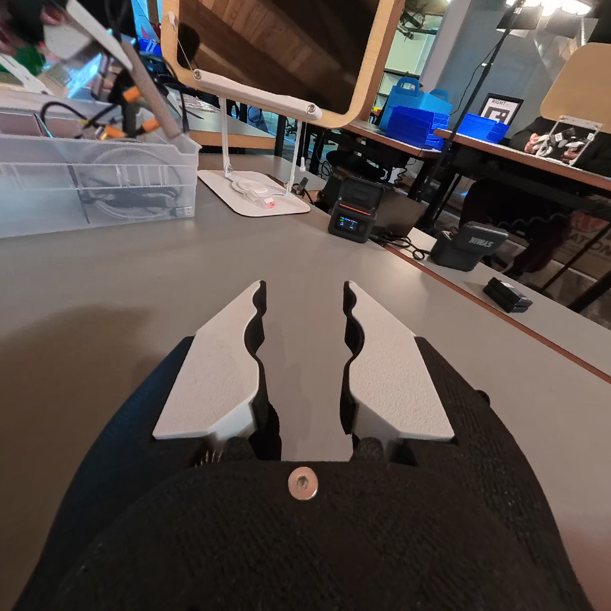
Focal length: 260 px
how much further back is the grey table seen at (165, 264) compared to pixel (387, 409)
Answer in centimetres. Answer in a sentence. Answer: The front-to-back separation from pixel (387, 409) back to the grey table seen at (165, 264) is 23.5 centimetres.
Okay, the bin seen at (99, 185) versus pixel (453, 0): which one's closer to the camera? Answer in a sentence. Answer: Of the bin seen at (99, 185) and pixel (453, 0), the shallower in depth is the bin seen at (99, 185).
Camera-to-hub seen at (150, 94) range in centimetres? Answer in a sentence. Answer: The z-distance from the camera to the hub seen at (150, 94) is 33.8 centimetres.
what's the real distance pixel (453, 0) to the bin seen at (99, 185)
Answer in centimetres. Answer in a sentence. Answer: Pixel (453, 0) and the bin seen at (99, 185) are 432.1 centimetres apart.
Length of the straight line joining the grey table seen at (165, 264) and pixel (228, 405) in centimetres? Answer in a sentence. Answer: The distance separating the grey table seen at (165, 264) and pixel (228, 405) is roughly 28.6 centimetres.
